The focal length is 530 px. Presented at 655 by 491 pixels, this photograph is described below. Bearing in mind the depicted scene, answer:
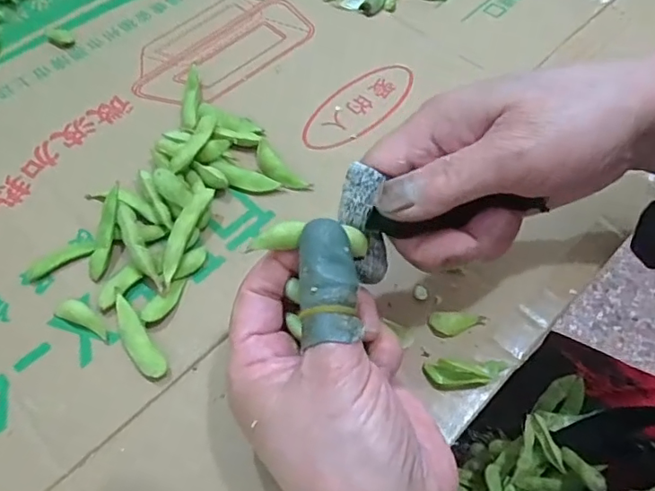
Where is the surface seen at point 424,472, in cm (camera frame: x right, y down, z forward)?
(3.5, 8.1, 18.8)

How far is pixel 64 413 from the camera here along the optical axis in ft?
0.85

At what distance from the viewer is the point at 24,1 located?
42.4 centimetres

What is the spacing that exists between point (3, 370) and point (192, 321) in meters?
0.10

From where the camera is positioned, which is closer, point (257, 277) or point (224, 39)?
point (257, 277)

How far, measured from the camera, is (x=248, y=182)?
12.61 inches

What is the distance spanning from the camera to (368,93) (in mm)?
362

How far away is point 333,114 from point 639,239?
0.20 m

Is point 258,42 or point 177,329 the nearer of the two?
point 177,329

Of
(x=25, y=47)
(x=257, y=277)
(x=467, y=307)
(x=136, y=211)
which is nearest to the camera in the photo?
(x=257, y=277)

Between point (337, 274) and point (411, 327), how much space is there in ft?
0.29

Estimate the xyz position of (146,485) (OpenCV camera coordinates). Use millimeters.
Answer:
(-84, 111, 243)

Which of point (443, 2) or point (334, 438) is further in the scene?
point (443, 2)

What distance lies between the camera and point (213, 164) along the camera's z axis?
1.063 feet

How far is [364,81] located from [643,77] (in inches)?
7.77

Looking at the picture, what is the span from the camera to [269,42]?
396 millimetres

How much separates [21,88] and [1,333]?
19.1 centimetres

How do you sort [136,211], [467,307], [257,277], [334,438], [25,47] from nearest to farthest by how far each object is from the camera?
[334,438]
[257,277]
[467,307]
[136,211]
[25,47]

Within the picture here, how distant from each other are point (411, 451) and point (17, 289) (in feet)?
0.77

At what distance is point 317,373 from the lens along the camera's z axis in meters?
0.19

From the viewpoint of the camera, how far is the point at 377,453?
0.17m

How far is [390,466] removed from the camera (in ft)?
0.57

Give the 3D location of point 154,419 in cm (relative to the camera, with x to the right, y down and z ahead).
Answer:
(-8.5, 8.5, 25.8)
